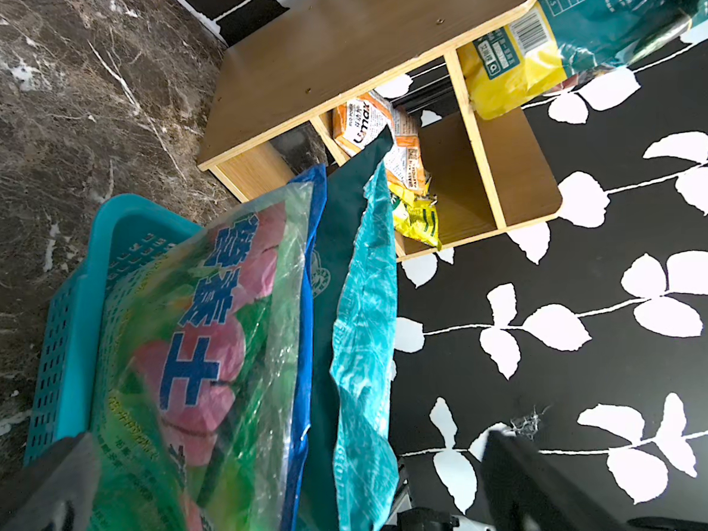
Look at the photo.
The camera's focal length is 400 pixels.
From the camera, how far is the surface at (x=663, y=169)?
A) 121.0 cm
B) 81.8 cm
B
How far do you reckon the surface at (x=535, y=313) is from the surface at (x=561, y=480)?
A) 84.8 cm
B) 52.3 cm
A
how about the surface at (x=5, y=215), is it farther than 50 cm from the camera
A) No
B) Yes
A
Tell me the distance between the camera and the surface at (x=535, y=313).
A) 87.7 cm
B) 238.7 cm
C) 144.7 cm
A
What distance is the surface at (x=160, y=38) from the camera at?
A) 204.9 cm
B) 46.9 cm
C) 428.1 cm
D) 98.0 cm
B
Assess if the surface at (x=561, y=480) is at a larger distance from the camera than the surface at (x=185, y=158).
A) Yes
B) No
B
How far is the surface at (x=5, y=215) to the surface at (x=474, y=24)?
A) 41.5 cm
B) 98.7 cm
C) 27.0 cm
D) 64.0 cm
A
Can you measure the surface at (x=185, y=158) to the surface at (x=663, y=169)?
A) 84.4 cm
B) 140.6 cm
A
